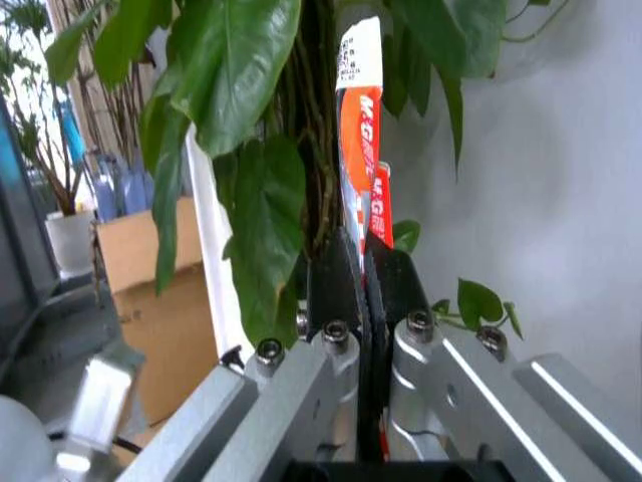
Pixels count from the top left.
<question>what's the real distance the surface at x=204, y=127 to the surface at x=209, y=59
Roughly is fine.</question>
<answer>5 cm</answer>
<question>Which has the larger depth value, the surface at x=204, y=127 or the surface at x=477, y=296?</question>
<answer>the surface at x=477, y=296</answer>
<question>Which sits closer to the camera, the surface at x=477, y=304 or the surface at x=185, y=96, in this frame?</question>
<answer>the surface at x=185, y=96</answer>
<question>Does the surface at x=230, y=138 lie beyond 50 cm of the camera? True or false?</question>
<answer>false</answer>
<question>camera to the surface at x=209, y=59 distance pls
Roughly is fine.</question>
<answer>32 cm</answer>
<question>Depth estimate for the surface at x=248, y=64, please. Roughly is fine.</question>
<answer>31 cm</answer>
